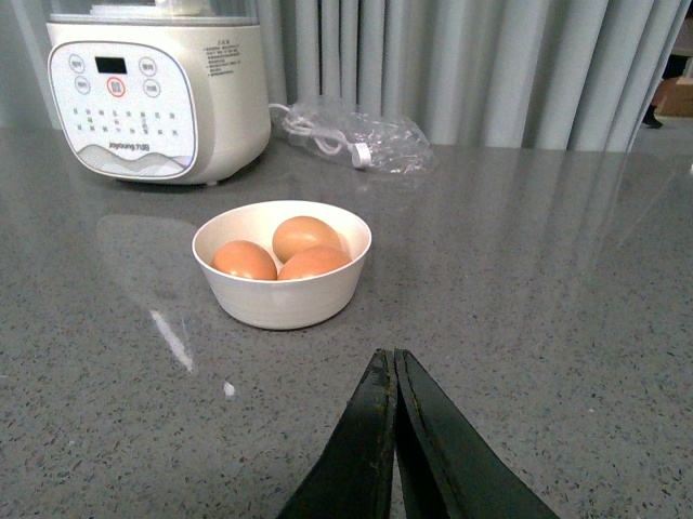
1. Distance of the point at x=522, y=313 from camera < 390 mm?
Yes.
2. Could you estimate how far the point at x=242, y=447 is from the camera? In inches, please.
8.0 in.
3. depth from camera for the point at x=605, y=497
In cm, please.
18.7 cm.
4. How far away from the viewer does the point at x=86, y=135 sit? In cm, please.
44.3 cm.
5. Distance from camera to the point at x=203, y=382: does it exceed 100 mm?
Yes.
